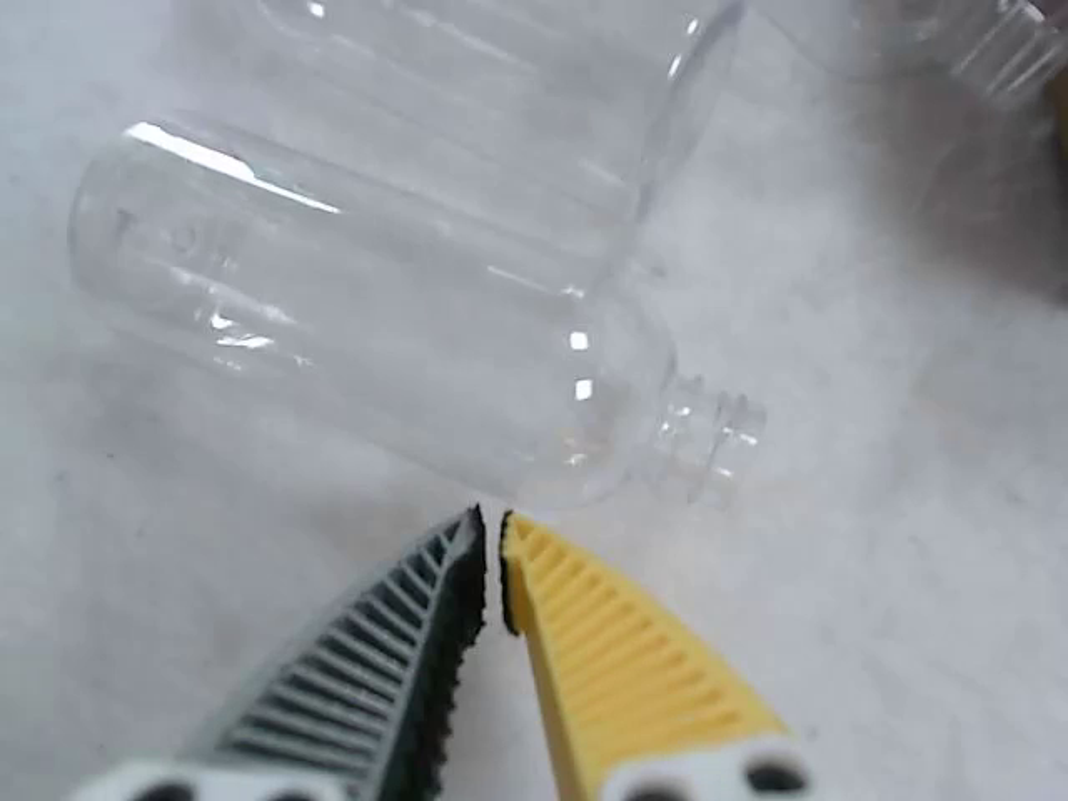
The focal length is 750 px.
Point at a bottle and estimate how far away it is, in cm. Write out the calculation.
Location: (361, 304)
Edge pixels: (82, 187), (741, 463)
Apparent size = sqrt((741 - 82)^2 + (463 - 187)^2) = 714 px
Physical size ≈ 14.7 cm
Distance from the camera = focal length * physical size / apparent size = 750 * 14.7 / 714 = 15.4 cm
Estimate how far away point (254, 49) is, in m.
0.161
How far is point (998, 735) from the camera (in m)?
0.130
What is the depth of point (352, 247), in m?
0.151
